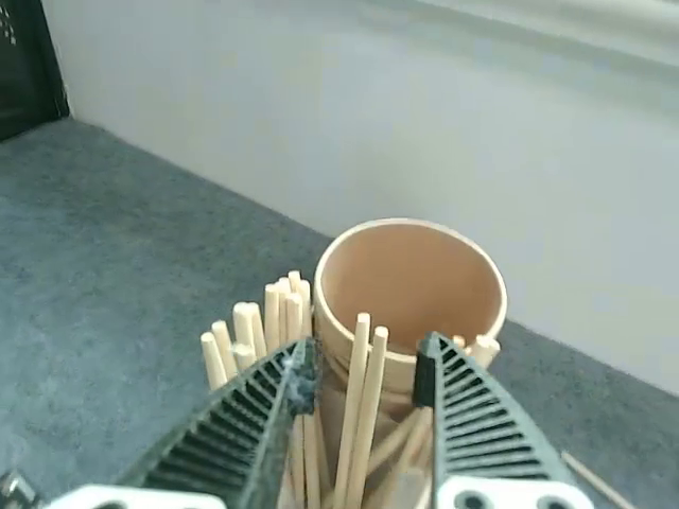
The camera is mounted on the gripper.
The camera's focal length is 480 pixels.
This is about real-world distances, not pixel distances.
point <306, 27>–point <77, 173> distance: 34.4 centimeters.
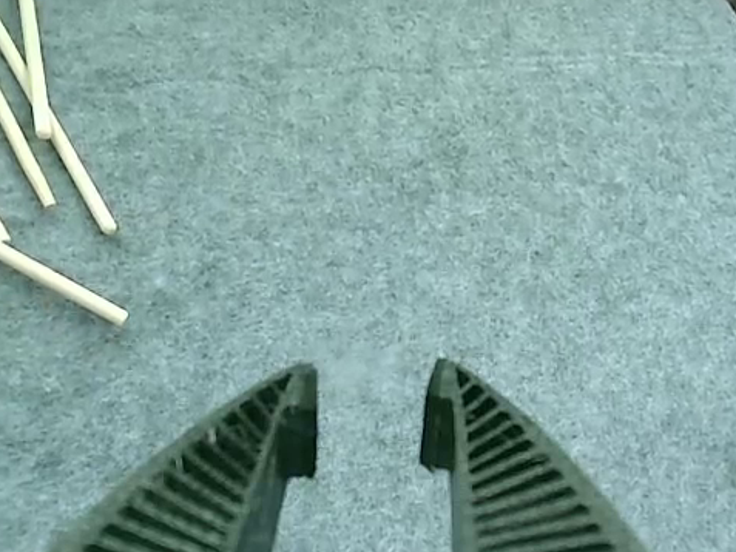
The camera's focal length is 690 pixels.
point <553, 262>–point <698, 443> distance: 10.0 centimeters.
